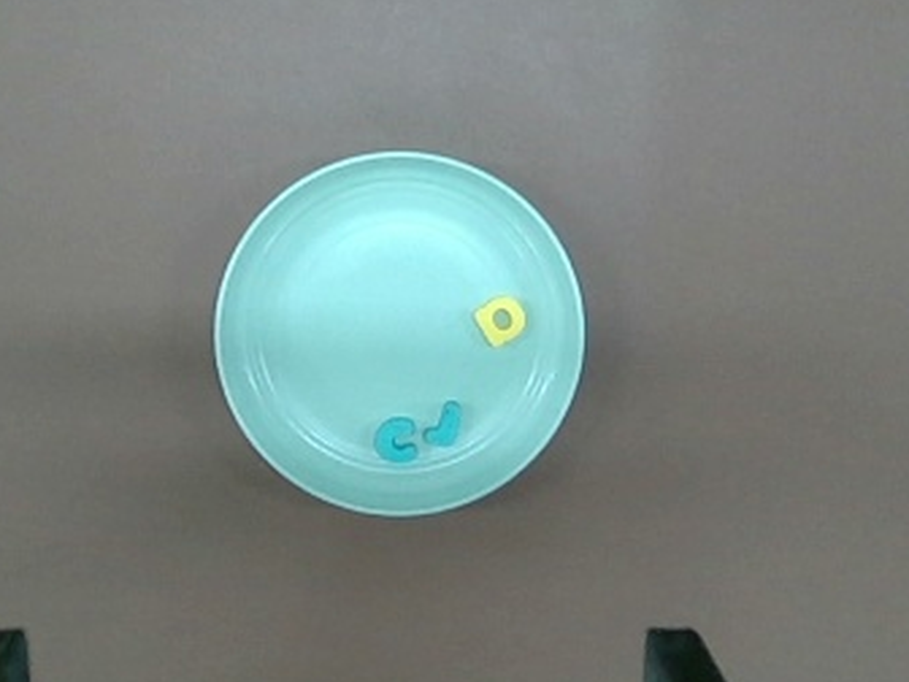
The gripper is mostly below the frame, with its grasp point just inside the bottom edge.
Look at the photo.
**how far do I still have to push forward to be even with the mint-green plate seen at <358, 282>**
0.419 m

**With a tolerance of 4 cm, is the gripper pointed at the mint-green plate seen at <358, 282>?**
Yep

